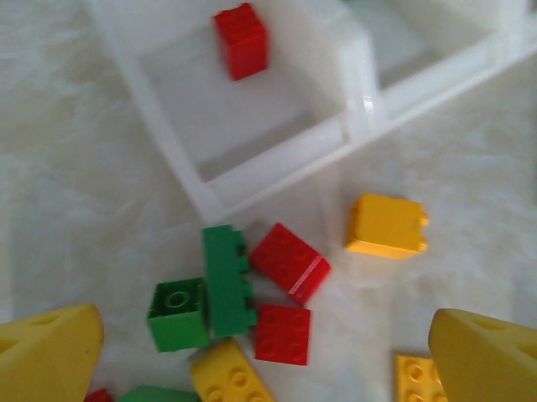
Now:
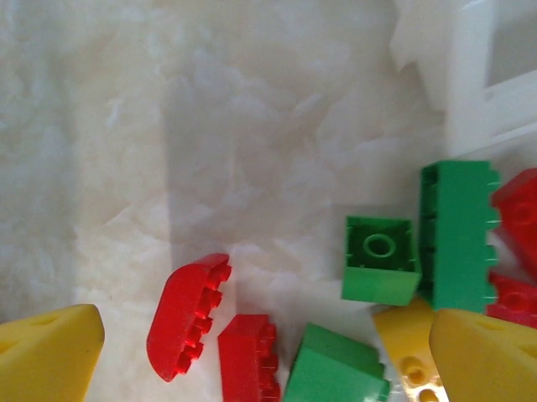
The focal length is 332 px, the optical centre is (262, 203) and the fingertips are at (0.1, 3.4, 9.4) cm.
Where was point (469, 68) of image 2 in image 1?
[185, 172]
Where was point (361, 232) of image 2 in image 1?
[166, 293]
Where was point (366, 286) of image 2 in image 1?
[168, 332]
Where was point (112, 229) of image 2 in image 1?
out of view
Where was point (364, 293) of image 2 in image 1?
[170, 340]
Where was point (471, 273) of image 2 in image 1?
[233, 303]
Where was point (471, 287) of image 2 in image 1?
[235, 314]
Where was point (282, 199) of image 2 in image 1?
[110, 282]
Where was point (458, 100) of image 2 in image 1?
[190, 190]
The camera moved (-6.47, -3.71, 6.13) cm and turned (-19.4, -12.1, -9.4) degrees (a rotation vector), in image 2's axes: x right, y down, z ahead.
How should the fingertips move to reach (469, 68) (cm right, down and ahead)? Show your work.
In image 1: (185, 172)
Lens distortion: small
Corrected for the turn = (185, 172) rotated by (19.4, 12.1, 9.4) degrees = (269, 45)
Disparity in x = 269 - 469 = -200 px
Pixels from centre = 269 - 262 = 7 px
Depth = (focal length * move right - pixels from centre * move ahead) / disparity = (332 * (-6.47) - 7 * 6.13) / (-200) = (-2148.04 - 42.91) / (-200) = -2190.95 / (-200) = 11.0 cm
Right of the camera = (x - centre x) * depth / focal length = (469 - 262) * 11.0 / 332 = 6.9 cm
Down from the camera = (y - centre y) * depth / focal length = (68 - 203) * 11.0 / 332 = -4.5 cm
From the fingertips = (right, down, depth) - fingertips = (6.9, -4.5, 11.0) - (0.1, 3.4, 9.4) = (6.8, -7.9, 1.6) cm
If I closed now, would that point be between the fingertips? no
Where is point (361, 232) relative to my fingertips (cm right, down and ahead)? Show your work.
In image 1: (166, 293)
Lens distortion: small
Corrected for the turn = (166, 293) rotated by (19.4, 12.1, 9.4) degrees = (237, 167)
Disparity in x = 237 - 361 = -124 px
Pixels from centre = 237 - 262 = -25 px
Depth = (focal length * move right - pixels from centre * move ahead) / disparity = (332 * (-6.47) - (-25) * 6.13) / (-124) = (-2148.04 - (-153.25)) / (-124) = -1994.79 / (-124) = 16.1 cm
Right of the camera = (x - centre x) * depth / focal length = (361 - 262) * 16.1 / 332 = 4.8 cm
Down from the camera = (y - centre y) * depth / focal length = (232 - 203) * 16.1 / 332 = 1.4 cm
From the fingertips = (right, down, depth) - fingertips = (4.8, 1.4, 16.1) - (0.1, 3.4, 9.4) = (4.7, -2.0, 6.7) cm
If I closed now, would that point be between the fingertips? no
